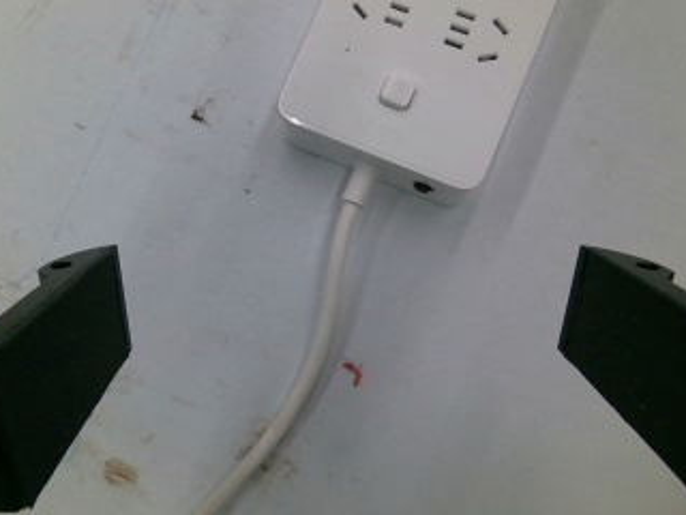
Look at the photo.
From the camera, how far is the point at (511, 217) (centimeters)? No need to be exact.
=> 21cm
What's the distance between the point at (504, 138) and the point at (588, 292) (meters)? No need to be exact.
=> 0.13m
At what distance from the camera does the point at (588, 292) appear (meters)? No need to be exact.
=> 0.10m
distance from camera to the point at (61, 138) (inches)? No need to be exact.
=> 8in
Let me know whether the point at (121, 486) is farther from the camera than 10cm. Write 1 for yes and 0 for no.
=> 1
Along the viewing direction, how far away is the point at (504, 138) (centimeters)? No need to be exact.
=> 21cm
